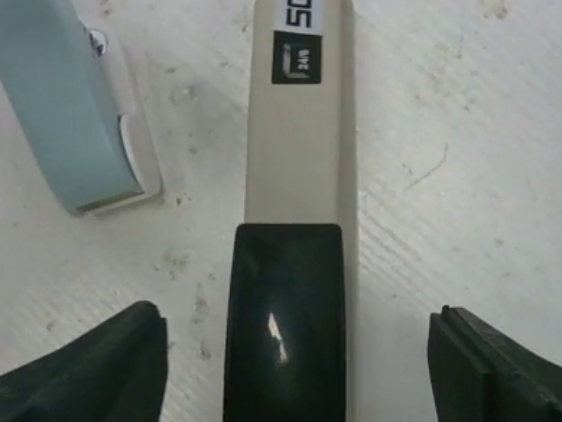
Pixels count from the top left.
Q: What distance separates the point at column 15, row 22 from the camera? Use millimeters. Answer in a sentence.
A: The point at column 15, row 22 lies at roughly 166 millimeters from the camera.
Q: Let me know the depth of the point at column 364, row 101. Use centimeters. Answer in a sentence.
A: In camera coordinates, the point at column 364, row 101 has a depth of 20.4 centimeters.
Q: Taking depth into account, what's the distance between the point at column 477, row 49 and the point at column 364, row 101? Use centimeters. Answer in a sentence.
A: Between the point at column 477, row 49 and the point at column 364, row 101, the distance is 4.0 centimeters.
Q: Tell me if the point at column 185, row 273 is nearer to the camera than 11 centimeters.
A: No
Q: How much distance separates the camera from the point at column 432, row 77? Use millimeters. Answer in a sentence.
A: The estimated depth of the point at column 432, row 77 from the camera is 203 millimeters.
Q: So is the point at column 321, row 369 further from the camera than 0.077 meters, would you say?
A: Yes
